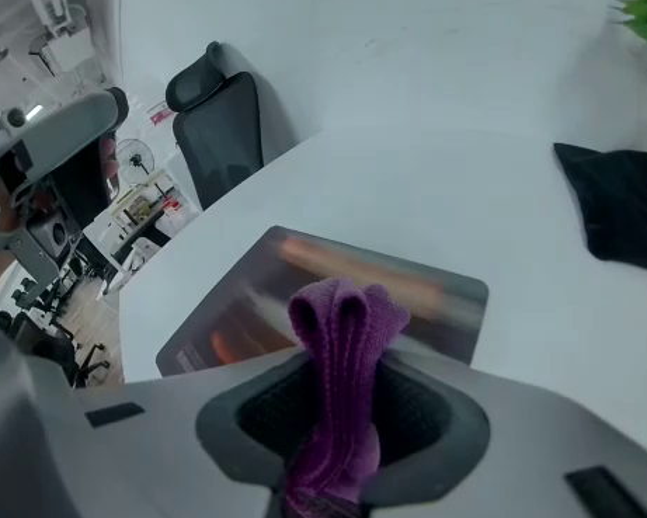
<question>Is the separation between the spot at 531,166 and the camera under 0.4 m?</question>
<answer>yep</answer>
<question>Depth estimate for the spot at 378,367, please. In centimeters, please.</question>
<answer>about 9.4 cm</answer>
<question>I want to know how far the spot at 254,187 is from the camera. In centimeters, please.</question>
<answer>about 39.0 cm</answer>
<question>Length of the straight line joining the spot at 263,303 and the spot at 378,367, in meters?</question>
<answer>about 0.124 m</answer>
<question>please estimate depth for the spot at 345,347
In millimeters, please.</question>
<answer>about 96 mm</answer>
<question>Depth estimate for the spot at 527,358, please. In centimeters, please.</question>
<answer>about 9.0 cm</answer>
